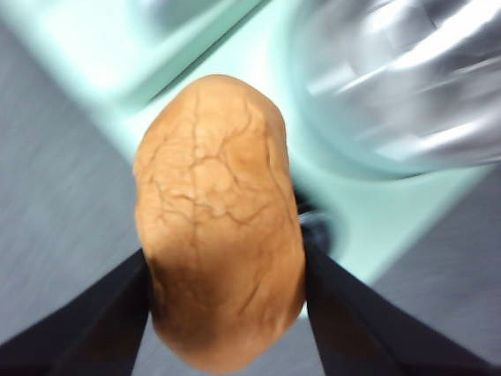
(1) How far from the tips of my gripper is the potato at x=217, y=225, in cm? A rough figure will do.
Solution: That's about 2 cm.
